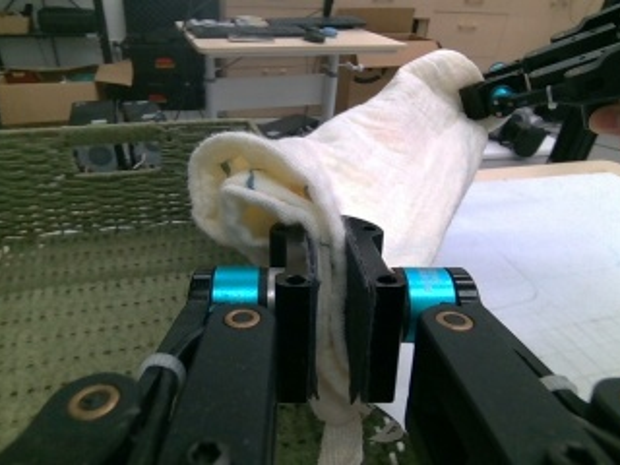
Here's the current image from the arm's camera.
**Depth reading at the cardboard boxes at pixel (53,95)? Give it in m.**
It's about 2.14 m away.

**Depth reading at the surface at (43,272)? Give it in m.**
It's about 0.37 m away.

**Depth reading at the surface at (564,235)? Give it in m.**
It's about 0.51 m away.

